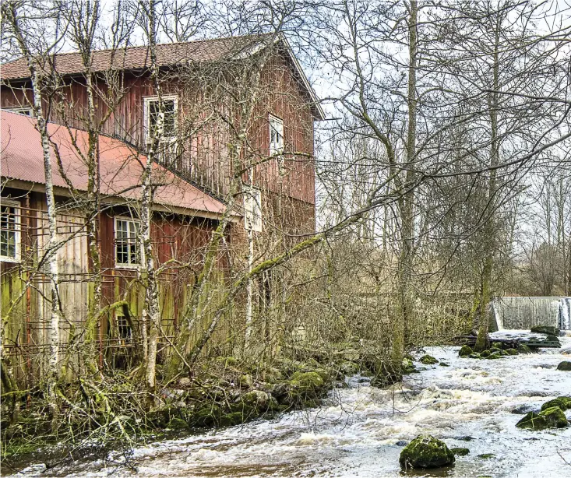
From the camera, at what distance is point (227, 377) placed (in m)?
12.0

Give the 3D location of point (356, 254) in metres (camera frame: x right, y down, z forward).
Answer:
(1.38, 0.31, 12.20)

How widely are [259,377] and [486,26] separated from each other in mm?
8626

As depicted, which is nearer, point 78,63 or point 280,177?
point 280,177

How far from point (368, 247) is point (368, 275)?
800 millimetres

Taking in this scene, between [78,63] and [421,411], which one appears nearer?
[421,411]

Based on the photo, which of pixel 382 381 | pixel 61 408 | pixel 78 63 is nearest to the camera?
pixel 61 408

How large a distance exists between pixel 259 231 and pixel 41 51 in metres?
6.41

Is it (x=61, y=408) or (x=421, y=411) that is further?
(x=421, y=411)

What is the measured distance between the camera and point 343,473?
8.57 meters

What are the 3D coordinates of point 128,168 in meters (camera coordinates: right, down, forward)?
(-3.36, -1.51, 13.48)

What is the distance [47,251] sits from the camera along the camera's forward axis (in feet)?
30.2

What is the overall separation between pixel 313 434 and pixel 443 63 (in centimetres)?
685

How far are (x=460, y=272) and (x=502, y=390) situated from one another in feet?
14.2

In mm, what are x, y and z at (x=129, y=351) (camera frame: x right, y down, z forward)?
(-3093, 2235, 12469)

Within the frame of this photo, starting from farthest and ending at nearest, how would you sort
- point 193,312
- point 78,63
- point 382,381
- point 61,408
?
point 78,63, point 382,381, point 193,312, point 61,408

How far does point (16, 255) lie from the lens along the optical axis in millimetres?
10922

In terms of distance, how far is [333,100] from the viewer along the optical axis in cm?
1039

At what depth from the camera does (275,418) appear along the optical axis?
11.6 meters

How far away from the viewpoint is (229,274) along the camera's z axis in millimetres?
14680

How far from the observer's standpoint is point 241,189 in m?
14.3

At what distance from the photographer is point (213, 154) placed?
57.1ft

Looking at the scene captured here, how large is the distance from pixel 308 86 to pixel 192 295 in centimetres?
525
